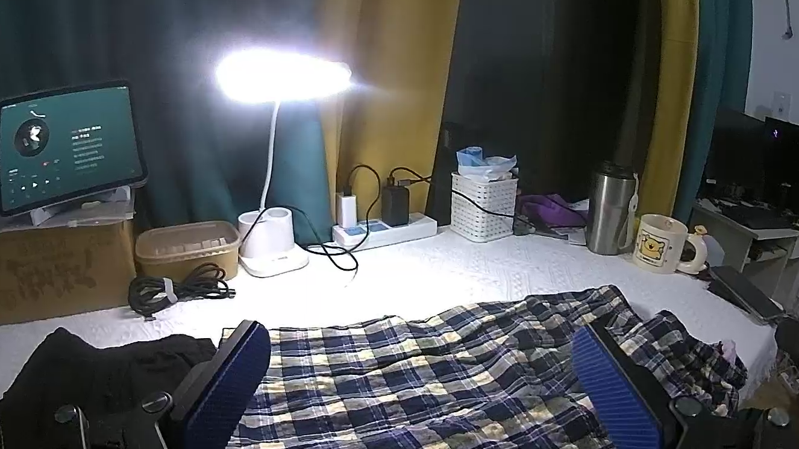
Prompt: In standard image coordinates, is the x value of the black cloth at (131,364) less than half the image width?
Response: yes

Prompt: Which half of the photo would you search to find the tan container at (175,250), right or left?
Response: left

